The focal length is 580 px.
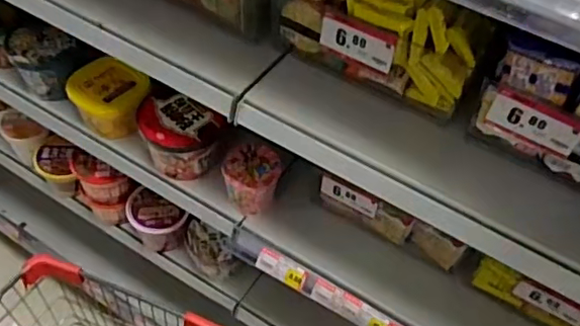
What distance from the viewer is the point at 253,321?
1.220 m

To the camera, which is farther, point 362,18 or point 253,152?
point 253,152

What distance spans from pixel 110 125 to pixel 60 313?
37.4cm

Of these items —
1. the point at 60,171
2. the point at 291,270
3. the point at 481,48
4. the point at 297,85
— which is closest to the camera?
the point at 481,48

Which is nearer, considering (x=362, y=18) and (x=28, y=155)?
(x=362, y=18)

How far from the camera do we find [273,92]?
0.771m

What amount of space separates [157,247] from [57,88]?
0.401m

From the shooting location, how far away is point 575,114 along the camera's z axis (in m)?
0.621

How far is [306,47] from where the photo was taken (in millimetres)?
788

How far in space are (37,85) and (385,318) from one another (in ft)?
2.473

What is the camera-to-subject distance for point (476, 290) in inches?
36.14

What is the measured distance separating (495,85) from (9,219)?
144.8 centimetres

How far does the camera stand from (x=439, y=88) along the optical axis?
27.92 inches

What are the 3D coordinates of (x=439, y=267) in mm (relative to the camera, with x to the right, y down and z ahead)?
(242, 170, 936)

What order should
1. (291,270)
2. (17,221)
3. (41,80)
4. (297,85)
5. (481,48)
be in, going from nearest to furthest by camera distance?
(481,48)
(297,85)
(291,270)
(41,80)
(17,221)

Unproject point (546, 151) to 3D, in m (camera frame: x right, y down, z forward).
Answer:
(0.297, -0.013, 0.670)

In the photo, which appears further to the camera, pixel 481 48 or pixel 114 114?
pixel 114 114

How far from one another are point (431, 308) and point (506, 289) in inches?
4.94

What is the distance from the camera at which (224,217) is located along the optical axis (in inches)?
39.96

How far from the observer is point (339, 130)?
2.509 feet

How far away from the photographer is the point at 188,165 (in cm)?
98.5

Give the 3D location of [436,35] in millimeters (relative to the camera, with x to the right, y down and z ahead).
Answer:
(171, -148, 675)

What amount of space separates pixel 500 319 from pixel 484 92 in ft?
1.355
